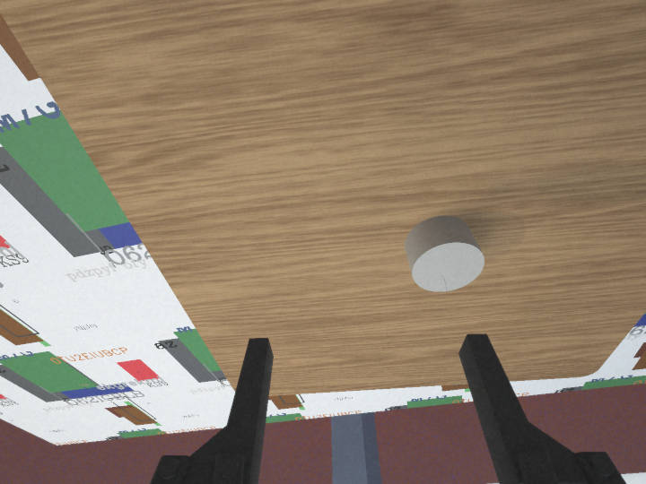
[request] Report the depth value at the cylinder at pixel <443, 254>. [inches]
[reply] 7 inches.
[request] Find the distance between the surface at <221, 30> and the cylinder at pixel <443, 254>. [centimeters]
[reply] 14 centimeters.
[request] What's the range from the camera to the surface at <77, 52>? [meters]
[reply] 0.13 meters.
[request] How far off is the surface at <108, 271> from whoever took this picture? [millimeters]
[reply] 210 millimeters.
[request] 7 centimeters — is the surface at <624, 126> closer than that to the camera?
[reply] No.
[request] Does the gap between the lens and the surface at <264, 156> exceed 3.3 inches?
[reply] Yes.
